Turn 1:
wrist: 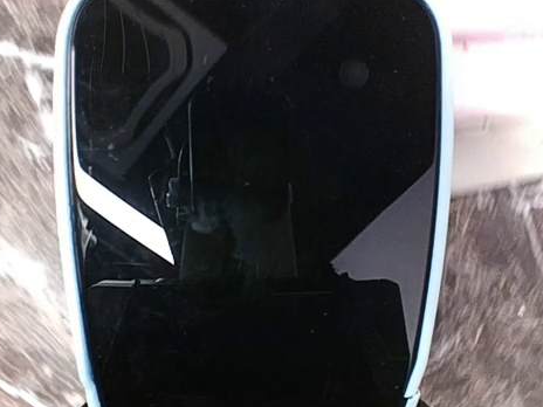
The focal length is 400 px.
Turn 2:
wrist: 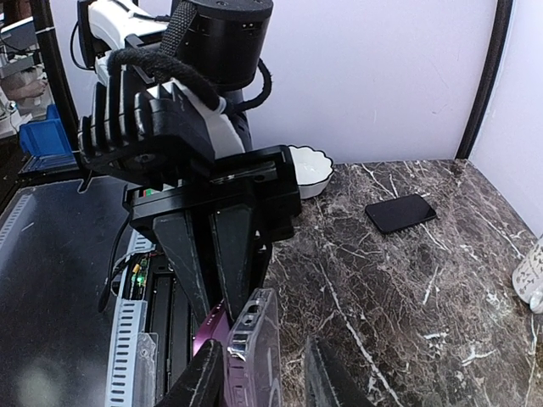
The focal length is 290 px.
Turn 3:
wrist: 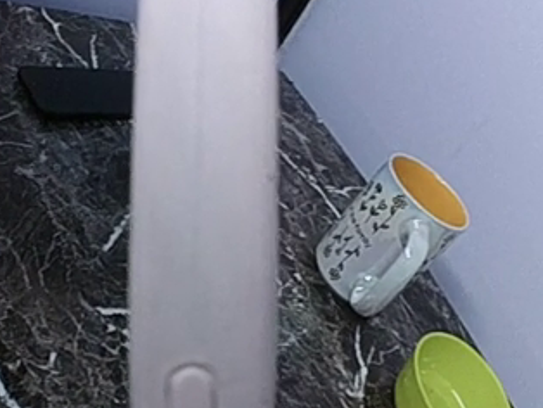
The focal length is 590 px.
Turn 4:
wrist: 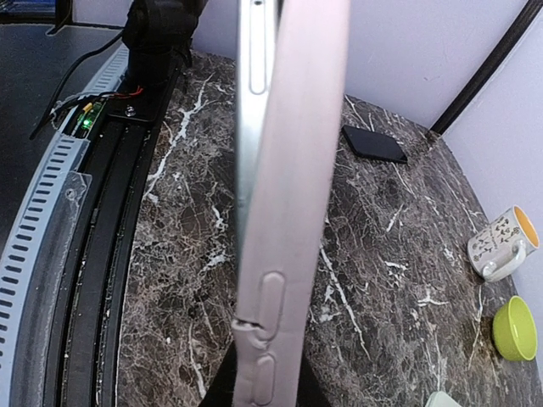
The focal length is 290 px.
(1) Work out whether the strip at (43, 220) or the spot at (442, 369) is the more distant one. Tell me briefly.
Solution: The spot at (442, 369) is further.
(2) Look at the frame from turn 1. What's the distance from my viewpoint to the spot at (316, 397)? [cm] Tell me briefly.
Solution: I'd estimate 7.8 centimeters.
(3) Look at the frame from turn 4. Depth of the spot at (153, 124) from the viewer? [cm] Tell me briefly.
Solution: Roughly 34.7 centimeters from the viewpoint.
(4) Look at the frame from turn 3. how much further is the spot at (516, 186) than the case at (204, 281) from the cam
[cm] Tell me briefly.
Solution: About 56.9 centimeters.
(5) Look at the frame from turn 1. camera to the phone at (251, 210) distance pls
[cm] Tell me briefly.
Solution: Roughly 7.1 centimeters.
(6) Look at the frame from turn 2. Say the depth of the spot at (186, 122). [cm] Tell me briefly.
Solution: 8.7 centimeters from the camera.
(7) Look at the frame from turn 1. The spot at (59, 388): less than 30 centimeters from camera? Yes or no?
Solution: Yes.
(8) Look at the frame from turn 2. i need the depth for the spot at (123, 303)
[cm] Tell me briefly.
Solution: I'd estimate 37.6 centimeters.
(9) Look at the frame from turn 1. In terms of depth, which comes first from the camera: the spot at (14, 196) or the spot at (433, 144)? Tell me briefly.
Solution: The spot at (433, 144) is nearer.
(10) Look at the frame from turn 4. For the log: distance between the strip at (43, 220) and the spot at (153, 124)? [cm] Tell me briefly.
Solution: Close to 18.5 centimeters.
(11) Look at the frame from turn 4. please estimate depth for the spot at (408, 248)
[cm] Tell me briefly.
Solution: 38.0 centimeters or so.
